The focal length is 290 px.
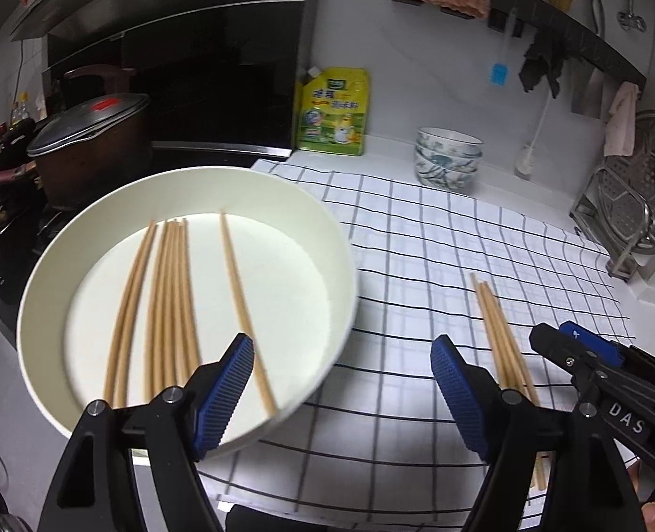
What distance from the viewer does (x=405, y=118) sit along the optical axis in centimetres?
49.7

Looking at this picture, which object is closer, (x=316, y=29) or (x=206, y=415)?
(x=206, y=415)

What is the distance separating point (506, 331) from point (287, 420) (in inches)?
9.21

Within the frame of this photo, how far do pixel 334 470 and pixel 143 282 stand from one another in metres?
0.229

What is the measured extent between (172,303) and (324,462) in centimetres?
17.5

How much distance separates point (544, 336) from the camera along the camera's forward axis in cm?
13.3

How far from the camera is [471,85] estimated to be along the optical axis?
0.418 metres

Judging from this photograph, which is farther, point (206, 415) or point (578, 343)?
point (578, 343)

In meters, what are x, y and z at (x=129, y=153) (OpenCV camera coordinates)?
(-0.247, -0.138, 0.276)

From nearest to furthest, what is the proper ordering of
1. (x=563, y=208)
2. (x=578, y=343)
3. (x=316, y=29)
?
(x=578, y=343) < (x=316, y=29) < (x=563, y=208)

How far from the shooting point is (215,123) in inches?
19.31

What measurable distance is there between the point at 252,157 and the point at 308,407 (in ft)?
1.488

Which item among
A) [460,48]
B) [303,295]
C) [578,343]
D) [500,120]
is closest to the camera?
[578,343]

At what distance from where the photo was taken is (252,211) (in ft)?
1.012

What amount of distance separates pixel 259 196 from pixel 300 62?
299 mm

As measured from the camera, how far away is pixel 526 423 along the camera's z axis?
5.6 cm

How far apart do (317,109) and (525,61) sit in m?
0.409

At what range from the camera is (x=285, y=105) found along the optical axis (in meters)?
0.451

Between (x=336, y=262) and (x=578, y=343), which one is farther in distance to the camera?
(x=336, y=262)

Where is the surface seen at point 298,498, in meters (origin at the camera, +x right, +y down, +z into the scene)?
(-0.021, 0.151, 0.142)

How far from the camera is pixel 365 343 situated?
24.6 centimetres

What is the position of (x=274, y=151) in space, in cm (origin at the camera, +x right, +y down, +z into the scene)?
(-10.1, -21.5, 51.0)

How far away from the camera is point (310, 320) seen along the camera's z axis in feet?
0.753
